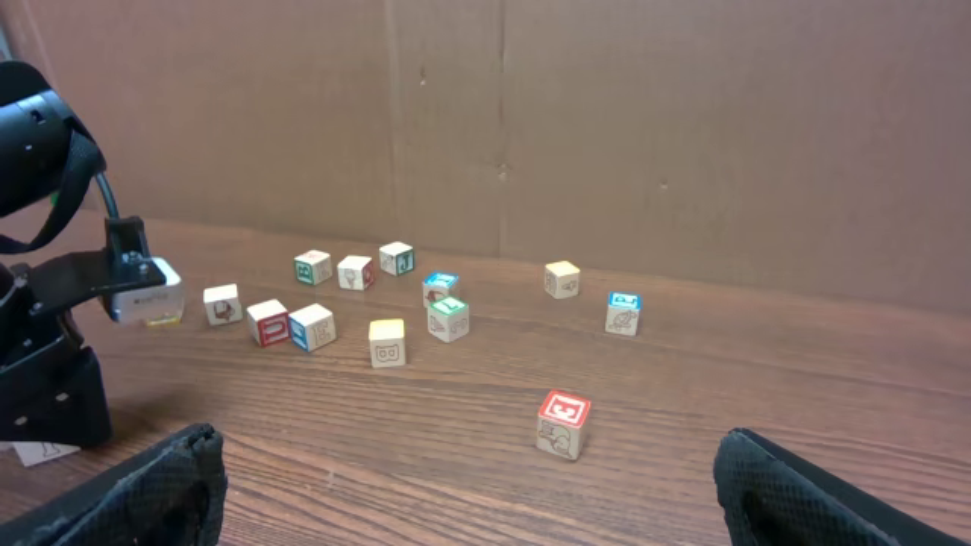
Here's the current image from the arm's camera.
distance from fingertips to the pale wooden cube at (386, 335): 34 cm
